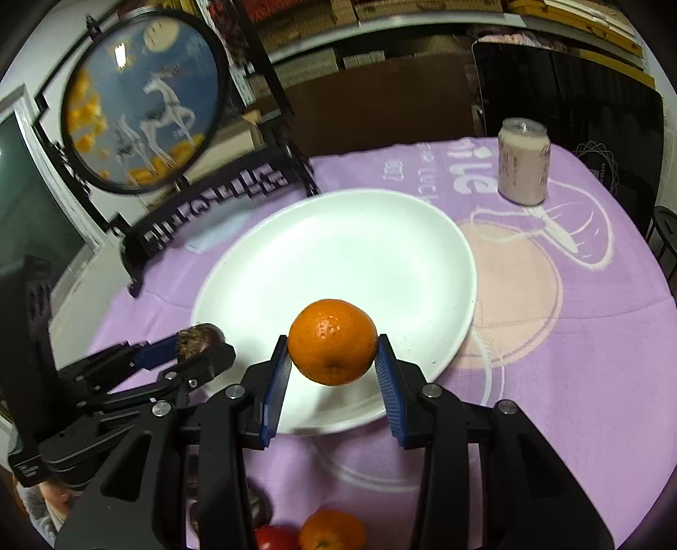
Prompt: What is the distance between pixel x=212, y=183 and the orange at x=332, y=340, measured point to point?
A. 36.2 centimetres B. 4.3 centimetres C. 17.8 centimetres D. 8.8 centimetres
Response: A.

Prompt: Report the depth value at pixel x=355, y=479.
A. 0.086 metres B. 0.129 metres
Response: B.

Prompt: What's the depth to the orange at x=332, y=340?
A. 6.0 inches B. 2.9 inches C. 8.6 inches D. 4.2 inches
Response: D.

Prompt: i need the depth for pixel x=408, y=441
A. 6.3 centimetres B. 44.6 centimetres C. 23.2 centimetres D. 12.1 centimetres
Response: A.

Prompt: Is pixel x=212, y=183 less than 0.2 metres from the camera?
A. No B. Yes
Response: A.

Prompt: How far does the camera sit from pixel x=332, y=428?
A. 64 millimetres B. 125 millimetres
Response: B.

